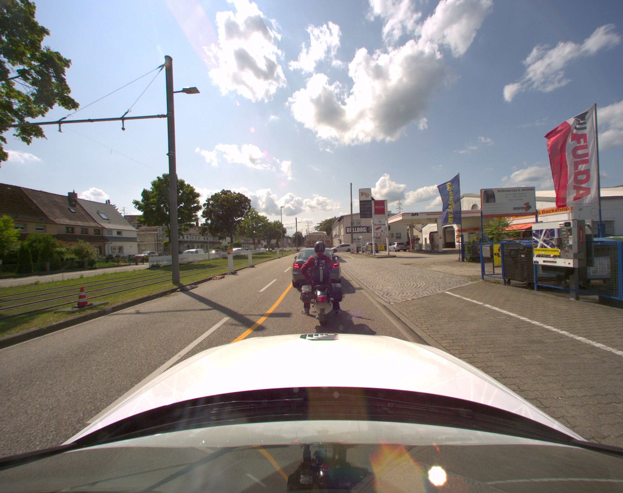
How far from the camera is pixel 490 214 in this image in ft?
27.0

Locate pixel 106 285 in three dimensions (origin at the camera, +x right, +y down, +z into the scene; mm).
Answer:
(-10454, 1979, 11636)

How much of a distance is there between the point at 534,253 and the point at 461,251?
37.1ft

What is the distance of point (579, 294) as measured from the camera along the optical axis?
5959 millimetres

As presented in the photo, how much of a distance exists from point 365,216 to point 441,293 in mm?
19604

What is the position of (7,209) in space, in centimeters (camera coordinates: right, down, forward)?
(-3495, -398, 2645)

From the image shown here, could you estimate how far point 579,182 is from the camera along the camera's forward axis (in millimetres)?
8545

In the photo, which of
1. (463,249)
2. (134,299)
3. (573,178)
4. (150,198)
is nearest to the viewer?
(134,299)

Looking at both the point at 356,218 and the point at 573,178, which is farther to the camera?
the point at 356,218

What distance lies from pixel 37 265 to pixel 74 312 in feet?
89.8

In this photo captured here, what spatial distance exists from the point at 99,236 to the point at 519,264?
48811 millimetres

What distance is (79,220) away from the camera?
3395 centimetres

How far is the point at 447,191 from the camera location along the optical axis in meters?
16.8

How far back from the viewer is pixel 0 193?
2719cm

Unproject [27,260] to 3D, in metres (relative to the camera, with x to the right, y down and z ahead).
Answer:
(-23.43, 1.19, 18.92)

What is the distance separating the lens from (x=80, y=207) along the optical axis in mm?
36367

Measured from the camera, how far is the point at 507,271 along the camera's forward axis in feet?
23.7

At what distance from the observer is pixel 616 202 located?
20.3 metres

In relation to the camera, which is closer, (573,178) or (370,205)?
(573,178)

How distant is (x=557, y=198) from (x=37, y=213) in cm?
4869

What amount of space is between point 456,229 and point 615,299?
1452 inches

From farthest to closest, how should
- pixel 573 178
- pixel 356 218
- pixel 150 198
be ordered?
pixel 356 218
pixel 150 198
pixel 573 178

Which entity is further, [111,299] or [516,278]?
[111,299]
